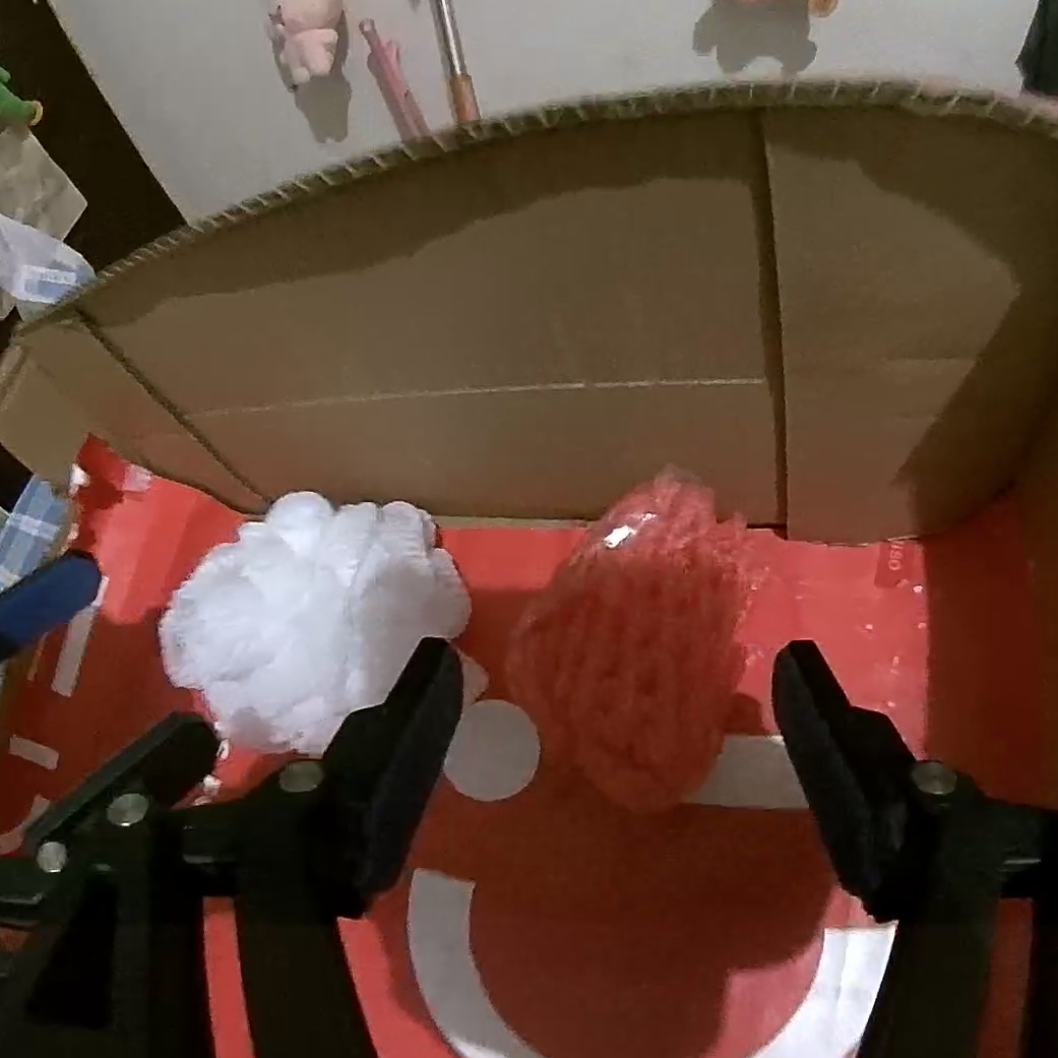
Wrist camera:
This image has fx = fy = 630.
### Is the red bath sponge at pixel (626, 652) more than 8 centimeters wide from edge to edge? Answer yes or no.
no

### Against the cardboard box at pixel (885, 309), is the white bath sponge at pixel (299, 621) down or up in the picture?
down

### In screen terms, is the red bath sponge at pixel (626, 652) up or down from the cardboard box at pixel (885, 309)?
down

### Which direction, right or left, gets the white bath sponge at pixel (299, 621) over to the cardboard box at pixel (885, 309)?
right

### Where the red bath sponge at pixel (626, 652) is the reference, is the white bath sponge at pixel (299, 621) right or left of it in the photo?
left

